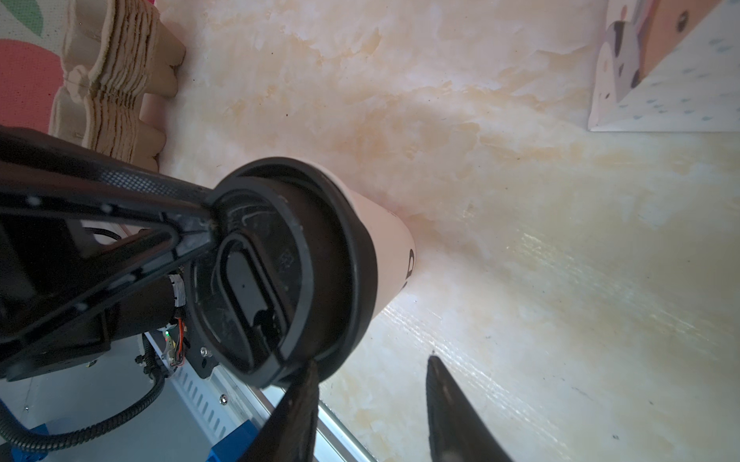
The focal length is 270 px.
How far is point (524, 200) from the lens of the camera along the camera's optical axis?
6.68 inches

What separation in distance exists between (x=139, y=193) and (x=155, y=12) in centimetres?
32.1

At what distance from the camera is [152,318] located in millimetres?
280

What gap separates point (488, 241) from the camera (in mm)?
179

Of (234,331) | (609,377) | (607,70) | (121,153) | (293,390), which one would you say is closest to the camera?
(293,390)

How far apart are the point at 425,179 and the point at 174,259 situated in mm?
157

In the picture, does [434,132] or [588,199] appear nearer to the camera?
[588,199]

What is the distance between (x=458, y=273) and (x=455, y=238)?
0.02m

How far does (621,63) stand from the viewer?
0.12 meters

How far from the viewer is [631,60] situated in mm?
106

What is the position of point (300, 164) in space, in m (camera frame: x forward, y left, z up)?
(0.102, 0.027, 0.025)

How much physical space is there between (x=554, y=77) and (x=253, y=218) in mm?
192

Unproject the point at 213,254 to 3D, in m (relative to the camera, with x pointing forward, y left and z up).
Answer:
(0.110, 0.064, -0.009)

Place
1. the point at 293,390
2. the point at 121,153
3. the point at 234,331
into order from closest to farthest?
the point at 293,390
the point at 234,331
the point at 121,153

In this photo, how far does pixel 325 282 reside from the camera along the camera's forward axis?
0.09 meters

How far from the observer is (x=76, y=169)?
0.346 ft

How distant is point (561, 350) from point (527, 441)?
5.9 cm

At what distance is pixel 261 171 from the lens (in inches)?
4.31

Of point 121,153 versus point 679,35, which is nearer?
point 679,35

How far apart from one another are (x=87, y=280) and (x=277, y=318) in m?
0.07

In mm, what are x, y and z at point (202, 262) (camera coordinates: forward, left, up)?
(110, 69, -12)

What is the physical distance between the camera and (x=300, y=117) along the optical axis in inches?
9.82

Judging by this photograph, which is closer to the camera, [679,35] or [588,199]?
[679,35]
